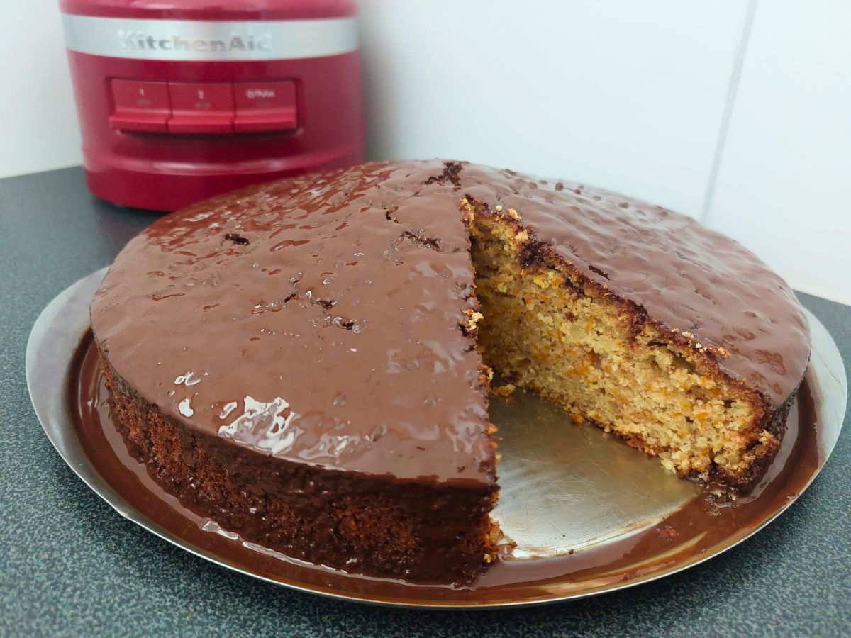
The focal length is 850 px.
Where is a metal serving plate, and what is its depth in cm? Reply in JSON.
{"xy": [532, 483], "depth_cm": 34.2}
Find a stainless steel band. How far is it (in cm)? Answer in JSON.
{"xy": [210, 39], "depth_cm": 44.1}
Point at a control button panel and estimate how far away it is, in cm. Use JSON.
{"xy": [203, 106], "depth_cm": 45.5}
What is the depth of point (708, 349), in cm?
34.4
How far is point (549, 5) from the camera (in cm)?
47.1
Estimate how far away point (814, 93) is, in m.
0.42
